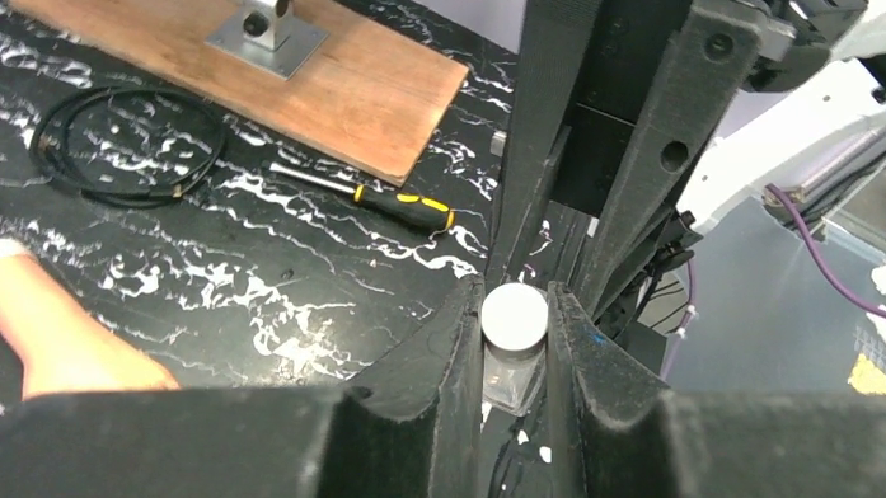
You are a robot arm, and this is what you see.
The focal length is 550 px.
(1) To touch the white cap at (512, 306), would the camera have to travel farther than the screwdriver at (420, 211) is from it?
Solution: no
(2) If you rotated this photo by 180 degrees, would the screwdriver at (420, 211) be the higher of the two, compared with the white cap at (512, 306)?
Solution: no
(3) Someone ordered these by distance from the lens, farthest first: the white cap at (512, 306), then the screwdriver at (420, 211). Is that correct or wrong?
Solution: wrong
